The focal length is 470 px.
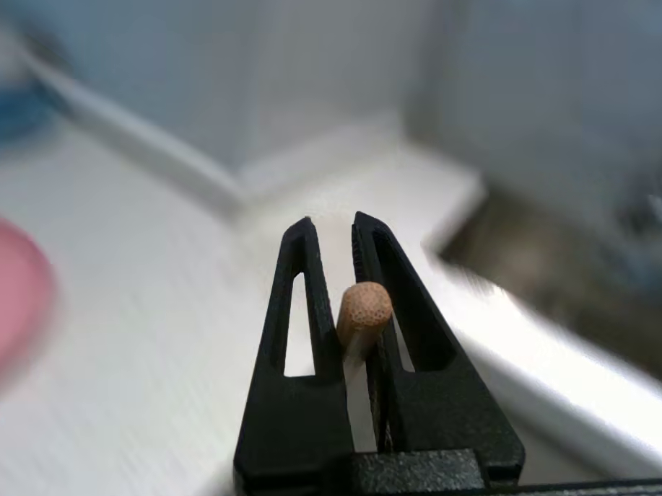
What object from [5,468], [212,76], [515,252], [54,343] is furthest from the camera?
[515,252]

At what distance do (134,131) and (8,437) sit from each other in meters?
0.375

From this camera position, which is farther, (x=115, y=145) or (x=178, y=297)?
(x=115, y=145)

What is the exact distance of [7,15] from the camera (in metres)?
0.600

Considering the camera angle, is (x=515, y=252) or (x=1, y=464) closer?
(x=1, y=464)

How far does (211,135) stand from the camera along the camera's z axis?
1.579ft

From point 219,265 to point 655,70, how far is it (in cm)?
76.5

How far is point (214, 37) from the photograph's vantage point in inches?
17.18

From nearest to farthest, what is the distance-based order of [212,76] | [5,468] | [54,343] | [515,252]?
[5,468] → [54,343] → [212,76] → [515,252]

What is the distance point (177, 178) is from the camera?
1.700 feet

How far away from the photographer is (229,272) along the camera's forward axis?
1.503 feet

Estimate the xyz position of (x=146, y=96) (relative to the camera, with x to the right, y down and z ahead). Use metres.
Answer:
(-0.206, -0.168, 0.515)

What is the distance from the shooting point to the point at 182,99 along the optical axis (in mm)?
488

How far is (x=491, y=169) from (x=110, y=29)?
2.433ft

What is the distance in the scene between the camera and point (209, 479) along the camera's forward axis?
0.284 metres

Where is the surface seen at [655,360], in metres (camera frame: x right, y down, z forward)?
(0.551, 0.191, 0.825)

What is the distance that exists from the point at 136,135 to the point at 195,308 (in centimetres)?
25.6

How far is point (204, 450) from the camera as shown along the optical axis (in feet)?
0.977

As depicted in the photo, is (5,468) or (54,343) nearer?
(5,468)

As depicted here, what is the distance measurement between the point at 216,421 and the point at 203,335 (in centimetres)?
8.2

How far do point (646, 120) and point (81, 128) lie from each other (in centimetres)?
87.2

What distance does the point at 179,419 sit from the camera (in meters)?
0.311

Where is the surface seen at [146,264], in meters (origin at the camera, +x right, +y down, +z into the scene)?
(-0.173, 0.016, 0.431)
